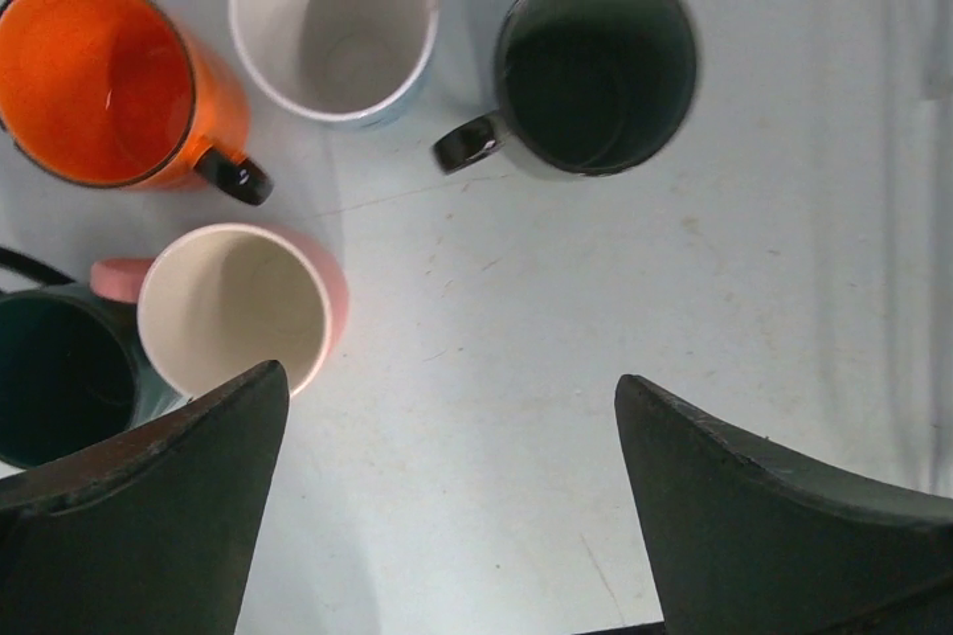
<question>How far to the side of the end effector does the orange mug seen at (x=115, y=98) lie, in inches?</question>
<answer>left 7.4 in</answer>
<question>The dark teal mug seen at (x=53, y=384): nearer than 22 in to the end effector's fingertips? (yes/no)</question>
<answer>yes</answer>
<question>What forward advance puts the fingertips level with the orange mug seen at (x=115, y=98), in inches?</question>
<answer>8.5 in</answer>
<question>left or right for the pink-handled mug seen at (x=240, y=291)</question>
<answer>left</answer>
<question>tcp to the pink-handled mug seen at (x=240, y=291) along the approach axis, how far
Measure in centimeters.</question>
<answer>14.3 cm</answer>
